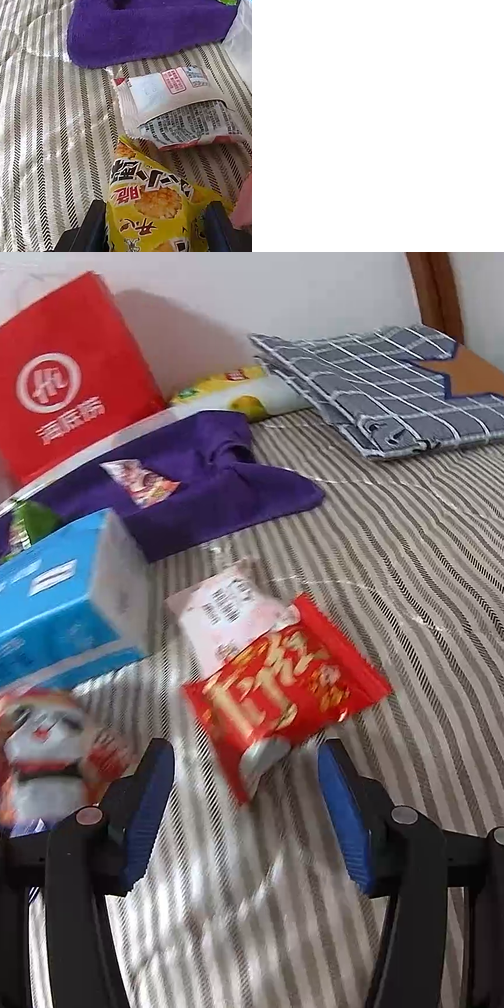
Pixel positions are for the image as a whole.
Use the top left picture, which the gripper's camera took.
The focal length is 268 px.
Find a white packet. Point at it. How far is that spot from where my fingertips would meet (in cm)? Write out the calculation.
Where the fingertips would meet: pixel (156, 209), depth: about 13.1 cm
White packet: pixel (177, 109), depth: about 15.2 cm
Forward = object depth - fingertip depth = 15.2 - 13.1 = 2.1 cm
Right of the fingertips: about 1.2 cm
Down from the fingertips: about -5.2 cm
Distance = sqrt(forward^2 + right^2 + down^2) = sqrt(2.1^2 + 1.2^2 + (-5.2)^2) = 5.7 cm
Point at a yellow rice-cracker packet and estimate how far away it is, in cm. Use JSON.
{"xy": [151, 227], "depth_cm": 9.5}
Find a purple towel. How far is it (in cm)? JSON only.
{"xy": [151, 17], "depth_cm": 17.0}
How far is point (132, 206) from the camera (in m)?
0.101
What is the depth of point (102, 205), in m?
0.109
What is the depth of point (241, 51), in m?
0.187
